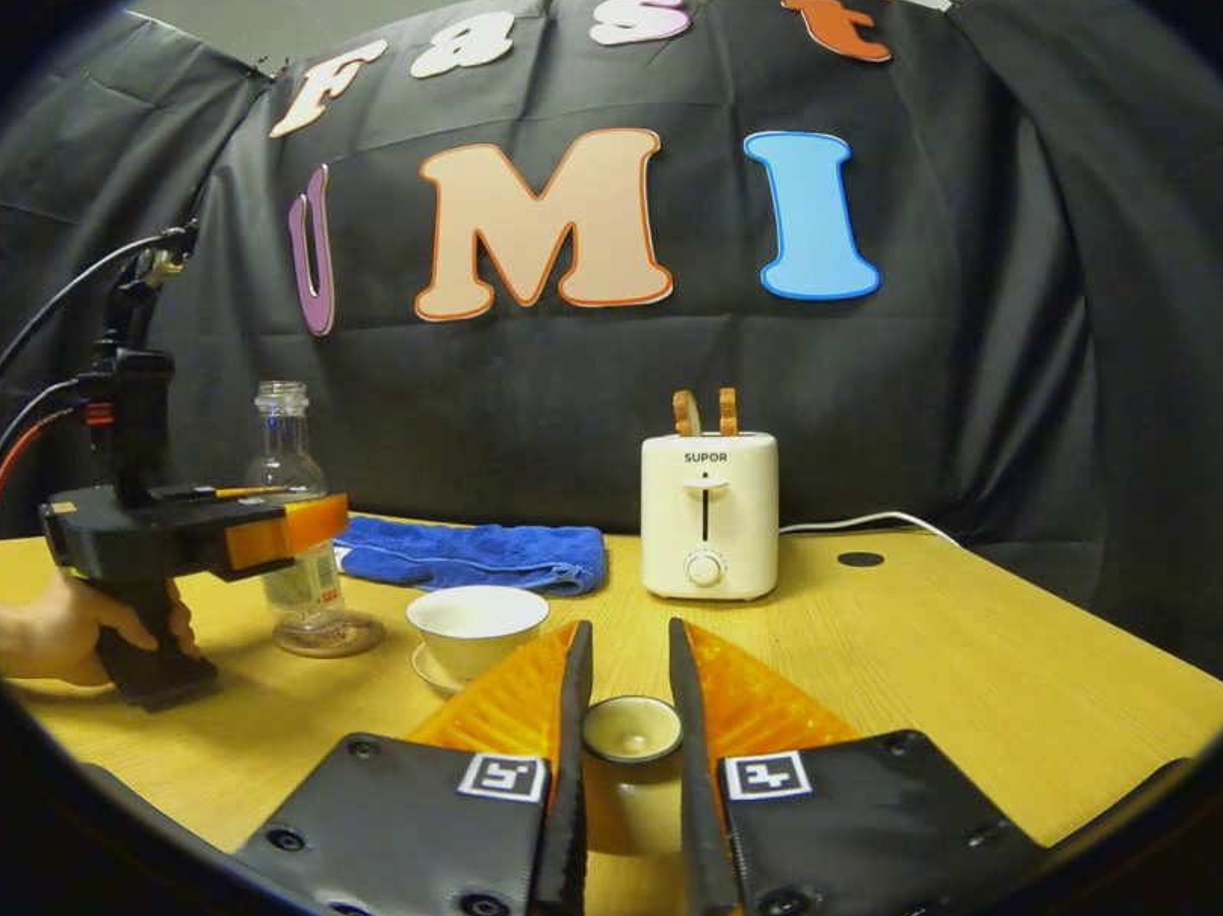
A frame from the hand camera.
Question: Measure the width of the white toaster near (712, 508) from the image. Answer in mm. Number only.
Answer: 124

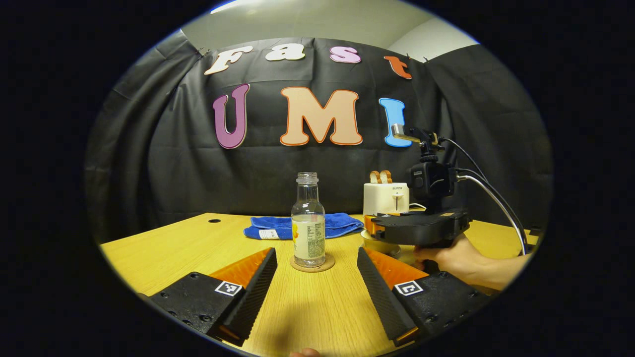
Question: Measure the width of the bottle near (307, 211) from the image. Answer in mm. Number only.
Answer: 55

